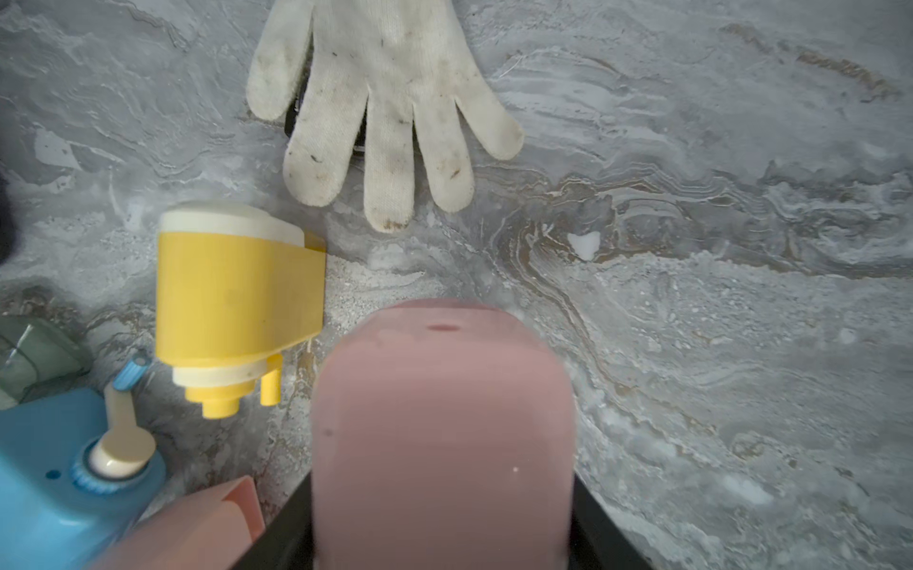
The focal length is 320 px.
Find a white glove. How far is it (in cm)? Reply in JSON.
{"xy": [394, 62], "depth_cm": 18.2}
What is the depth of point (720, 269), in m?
0.215
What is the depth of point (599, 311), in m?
0.212
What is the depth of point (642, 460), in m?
0.208
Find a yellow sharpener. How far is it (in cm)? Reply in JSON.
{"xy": [242, 268], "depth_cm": 13.0}
